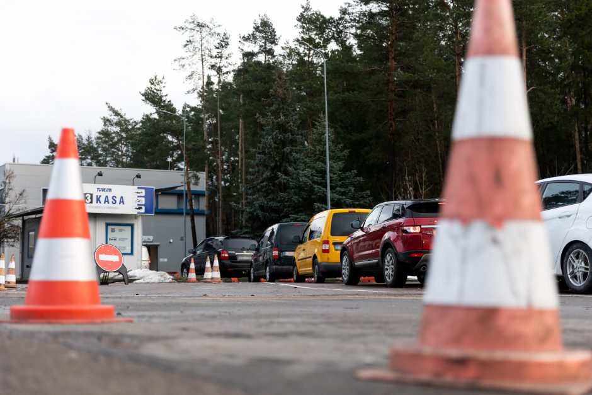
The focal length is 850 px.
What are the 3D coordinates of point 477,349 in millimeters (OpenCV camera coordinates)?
(748, 627, 3529)

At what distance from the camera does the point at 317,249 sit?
22.2m

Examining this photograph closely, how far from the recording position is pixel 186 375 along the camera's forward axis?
3660 millimetres

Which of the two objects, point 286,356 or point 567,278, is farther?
point 567,278

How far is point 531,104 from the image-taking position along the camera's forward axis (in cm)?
4956

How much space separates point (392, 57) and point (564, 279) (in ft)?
137

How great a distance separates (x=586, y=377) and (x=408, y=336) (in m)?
2.19

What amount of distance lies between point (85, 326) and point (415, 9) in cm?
4951

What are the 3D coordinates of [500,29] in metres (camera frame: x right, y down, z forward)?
(0.97, -0.80, 4.04)

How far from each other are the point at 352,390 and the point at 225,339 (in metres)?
1.86

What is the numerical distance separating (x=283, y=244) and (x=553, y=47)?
90.4 feet

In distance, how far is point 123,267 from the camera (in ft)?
71.2

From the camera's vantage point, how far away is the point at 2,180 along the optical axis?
2840 inches

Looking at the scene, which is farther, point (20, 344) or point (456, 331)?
point (20, 344)

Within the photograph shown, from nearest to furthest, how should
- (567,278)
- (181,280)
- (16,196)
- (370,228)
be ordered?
(567,278) → (370,228) → (181,280) → (16,196)

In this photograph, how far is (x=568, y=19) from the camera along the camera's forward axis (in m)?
52.8

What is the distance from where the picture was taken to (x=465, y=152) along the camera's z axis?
3910 millimetres

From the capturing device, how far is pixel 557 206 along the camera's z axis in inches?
537

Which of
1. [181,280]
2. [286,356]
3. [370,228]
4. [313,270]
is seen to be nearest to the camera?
[286,356]

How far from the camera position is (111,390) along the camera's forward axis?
3377mm

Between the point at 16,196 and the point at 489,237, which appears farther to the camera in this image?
the point at 16,196

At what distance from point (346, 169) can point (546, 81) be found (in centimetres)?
1829

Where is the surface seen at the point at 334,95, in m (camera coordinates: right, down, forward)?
(2.46, -6.49, 54.31)
